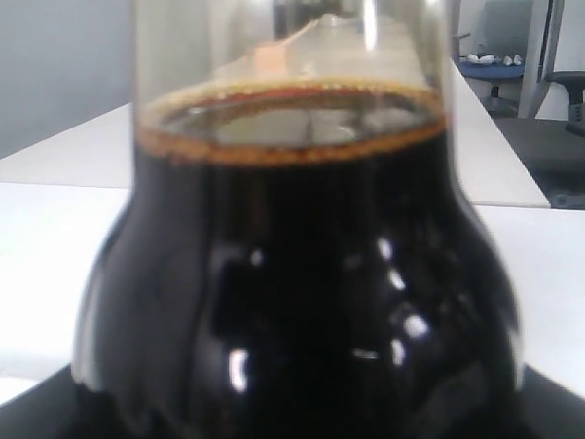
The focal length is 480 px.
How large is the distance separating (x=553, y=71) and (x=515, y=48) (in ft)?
2.117

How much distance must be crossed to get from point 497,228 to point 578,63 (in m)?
2.028

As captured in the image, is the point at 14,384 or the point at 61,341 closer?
the point at 14,384

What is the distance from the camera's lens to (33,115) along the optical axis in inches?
45.38

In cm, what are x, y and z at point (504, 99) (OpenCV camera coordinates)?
(120.5, -68.1, 272.0)

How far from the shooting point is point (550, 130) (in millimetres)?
1774

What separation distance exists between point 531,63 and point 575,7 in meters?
0.266

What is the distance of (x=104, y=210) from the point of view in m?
0.495

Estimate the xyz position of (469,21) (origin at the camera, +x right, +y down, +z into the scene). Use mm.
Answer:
(986, -1101, 2652)

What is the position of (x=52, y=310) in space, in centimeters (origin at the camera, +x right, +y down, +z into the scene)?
(-16.9, 6.3, 34.2)

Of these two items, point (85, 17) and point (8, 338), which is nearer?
point (8, 338)

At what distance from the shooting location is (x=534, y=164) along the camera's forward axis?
154.5 centimetres

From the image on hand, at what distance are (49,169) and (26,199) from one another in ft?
0.335

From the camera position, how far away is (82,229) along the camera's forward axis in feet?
1.498

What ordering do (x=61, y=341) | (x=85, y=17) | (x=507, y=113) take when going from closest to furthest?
(x=61, y=341), (x=85, y=17), (x=507, y=113)

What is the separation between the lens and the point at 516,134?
1756mm

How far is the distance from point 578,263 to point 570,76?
1912mm

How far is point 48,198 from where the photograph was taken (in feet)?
1.751

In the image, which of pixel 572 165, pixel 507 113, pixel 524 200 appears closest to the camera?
pixel 524 200

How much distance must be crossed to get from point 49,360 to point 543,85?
2283 mm

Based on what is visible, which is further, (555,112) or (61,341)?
(555,112)

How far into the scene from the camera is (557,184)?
1555 mm

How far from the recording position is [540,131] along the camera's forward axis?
1.770 meters
